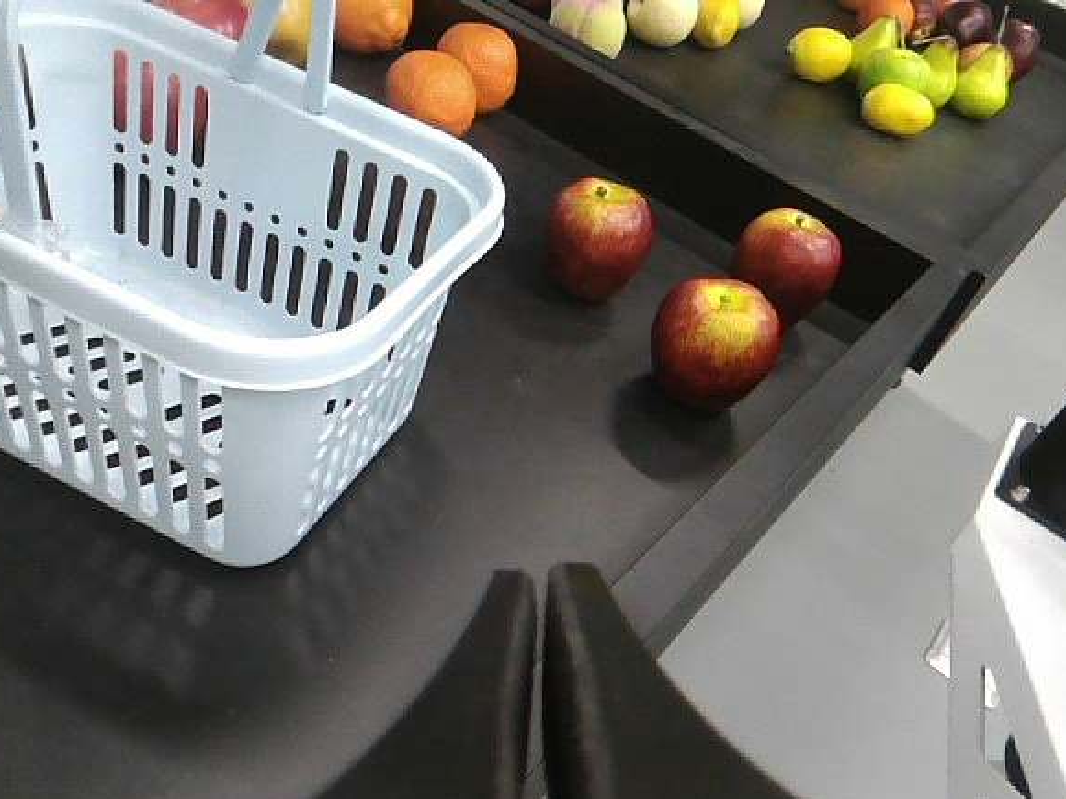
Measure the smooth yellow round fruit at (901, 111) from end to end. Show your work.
Physical size ≈ 8.1 cm
Edge pixels: (862, 100), (933, 120)
Apparent size = √((933 - 862)² + (120 - 100)²) = 74 px
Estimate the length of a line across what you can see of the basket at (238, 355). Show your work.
Physical size ≈ 25.0 cm
Edge pixels: (238, 41), (238, 564)
Apparent size = 564 - 41 = 523 px
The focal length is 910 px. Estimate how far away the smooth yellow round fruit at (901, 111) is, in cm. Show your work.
Depth = focal length × physical size / apparent size = 910 × 8.1 / 74 = 99.6 cm
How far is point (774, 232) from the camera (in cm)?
64.3
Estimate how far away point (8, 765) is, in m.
0.33
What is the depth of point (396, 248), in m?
0.47
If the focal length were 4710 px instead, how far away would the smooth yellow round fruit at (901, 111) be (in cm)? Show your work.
Depth = focal length × physical size / apparent size = 4710 × 8.1 / 74 = 515.6 cm
